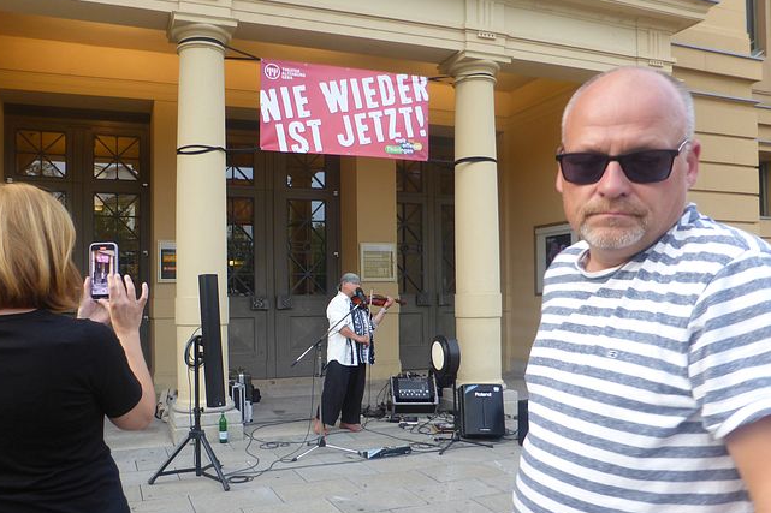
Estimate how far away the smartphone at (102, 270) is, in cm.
170.0
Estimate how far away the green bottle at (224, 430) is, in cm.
621.4
